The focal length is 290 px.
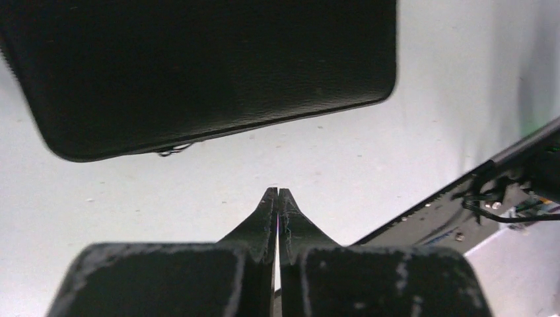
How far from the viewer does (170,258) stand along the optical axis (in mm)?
33

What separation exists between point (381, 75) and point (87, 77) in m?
0.180

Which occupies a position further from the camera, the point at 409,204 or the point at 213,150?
the point at 409,204

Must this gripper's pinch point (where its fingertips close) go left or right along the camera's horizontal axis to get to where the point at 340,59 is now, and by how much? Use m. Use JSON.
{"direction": "right", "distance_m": 0.040}

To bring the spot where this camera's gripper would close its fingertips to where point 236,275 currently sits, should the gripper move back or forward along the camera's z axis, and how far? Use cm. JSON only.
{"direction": "back", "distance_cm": 11.6}

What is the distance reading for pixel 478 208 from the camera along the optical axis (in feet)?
1.115

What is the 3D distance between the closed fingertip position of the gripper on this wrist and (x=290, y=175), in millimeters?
90

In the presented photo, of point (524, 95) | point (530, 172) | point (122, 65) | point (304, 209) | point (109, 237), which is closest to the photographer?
point (122, 65)

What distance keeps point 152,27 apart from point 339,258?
0.161 m

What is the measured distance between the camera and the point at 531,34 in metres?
0.276

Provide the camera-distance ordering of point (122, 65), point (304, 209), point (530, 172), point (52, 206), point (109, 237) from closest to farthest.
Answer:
1. point (122, 65)
2. point (52, 206)
3. point (109, 237)
4. point (304, 209)
5. point (530, 172)

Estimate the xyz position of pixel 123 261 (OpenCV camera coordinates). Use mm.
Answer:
(-18, 12, 32)

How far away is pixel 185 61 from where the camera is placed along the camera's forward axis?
0.158 meters

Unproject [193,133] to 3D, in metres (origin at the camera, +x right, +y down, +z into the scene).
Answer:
(-0.054, -0.016, 0.171)

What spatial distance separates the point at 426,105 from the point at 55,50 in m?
0.275

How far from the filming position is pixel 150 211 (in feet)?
0.679

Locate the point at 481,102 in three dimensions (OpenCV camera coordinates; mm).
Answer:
(202, -58, 286)

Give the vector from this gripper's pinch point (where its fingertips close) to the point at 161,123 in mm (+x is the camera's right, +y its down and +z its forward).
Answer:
(-68, -40, 14)

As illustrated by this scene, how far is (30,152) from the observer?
16.7 cm

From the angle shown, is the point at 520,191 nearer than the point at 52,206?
No

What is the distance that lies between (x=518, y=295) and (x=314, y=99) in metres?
0.572

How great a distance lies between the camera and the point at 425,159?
0.947ft

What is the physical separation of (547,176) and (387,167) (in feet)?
0.692

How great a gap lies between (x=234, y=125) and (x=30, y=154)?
0.403ft

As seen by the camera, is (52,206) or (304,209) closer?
(52,206)

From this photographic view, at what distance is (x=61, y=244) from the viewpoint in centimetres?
19.3

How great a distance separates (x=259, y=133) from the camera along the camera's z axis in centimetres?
21.4
